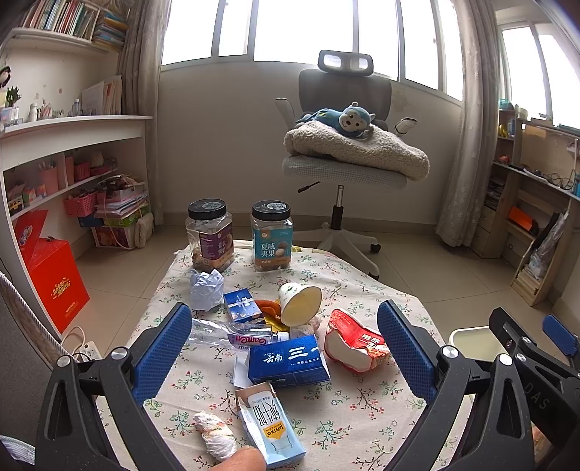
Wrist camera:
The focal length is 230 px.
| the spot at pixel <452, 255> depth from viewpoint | 128.7 cm |
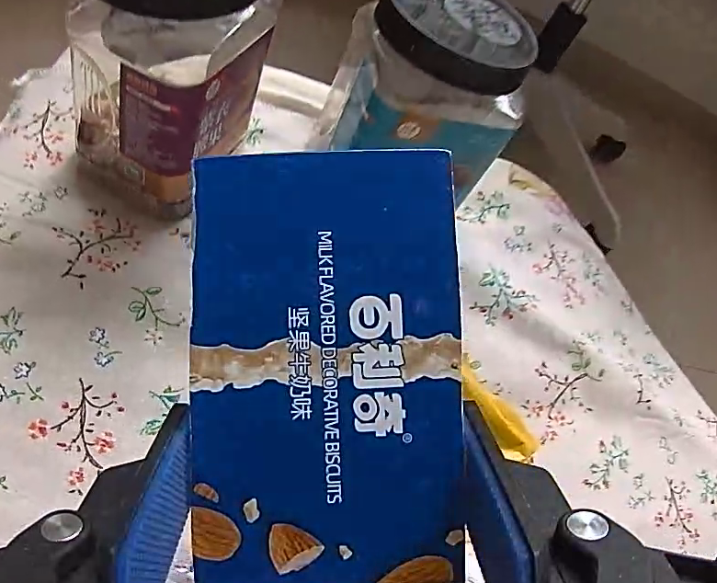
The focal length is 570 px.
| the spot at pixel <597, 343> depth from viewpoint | 40.6 cm |
